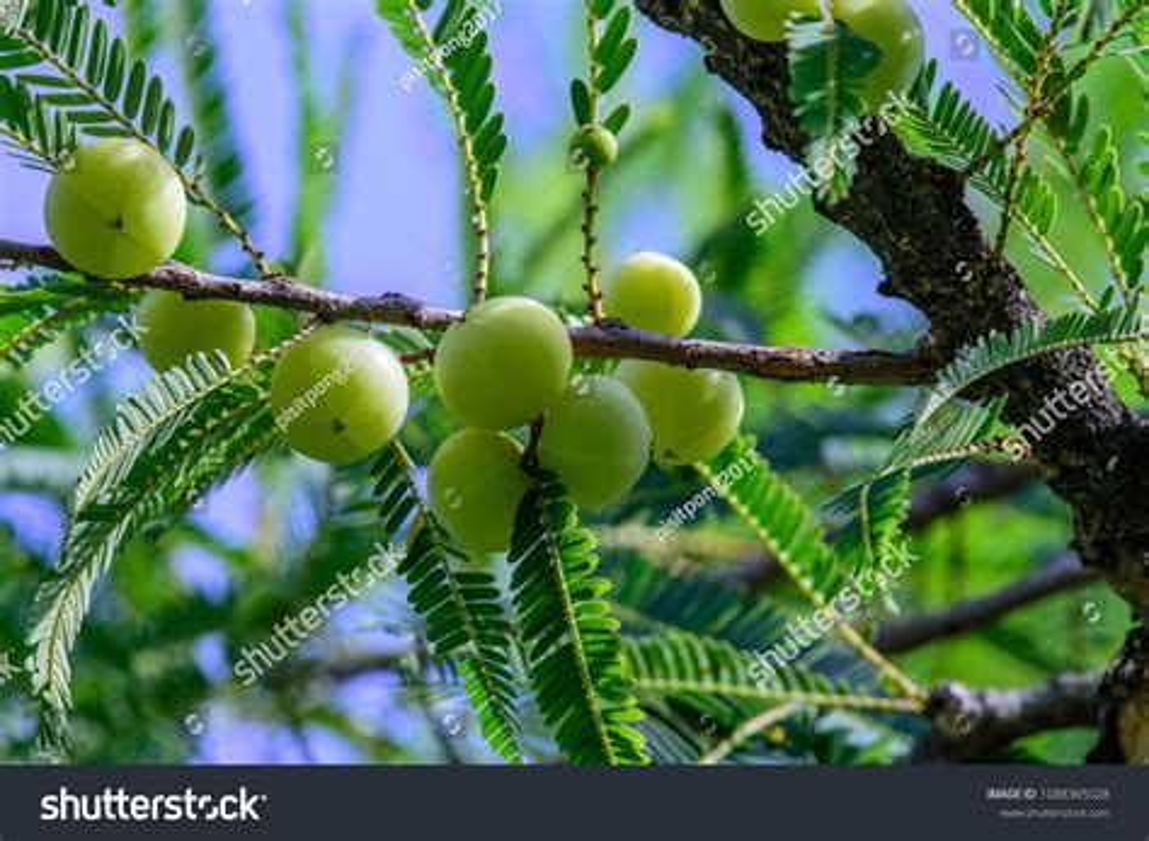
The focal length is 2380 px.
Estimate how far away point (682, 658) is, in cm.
64.8
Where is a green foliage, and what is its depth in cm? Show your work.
Pixel: (141, 495)
Edges: (44, 737), (277, 350)
Size in pixels = √((277 - 44)² + (737 - 350)²) = 452 px
True size ≈ 9.4 cm
Depth = focal length · true size / size in pixels = 2380 · 9.4 / 452 = 49.5 cm
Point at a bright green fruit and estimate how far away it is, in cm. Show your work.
Pixel: (115, 209)
Edges: (49, 233), (183, 187)
Size in pixels = √((183 - 49)² + (233 - 187)²) = 142 px
True size ≈ 2.9 cm
Depth = focal length · true size / size in pixels = 2380 · 2.9 / 142 = 48.6 cm
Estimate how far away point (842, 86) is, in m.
0.449
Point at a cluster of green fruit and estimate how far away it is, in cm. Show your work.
Pixel: (469, 362)
Edges: (52, 236), (711, 454)
Size in pixels = √((711 - 52)² + (454 - 236)²) = 694 px
True size ≈ 14.6 cm
Depth = focal length · true size / size in pixels = 2380 · 14.6 / 694 = 50.1 cm
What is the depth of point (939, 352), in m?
0.529
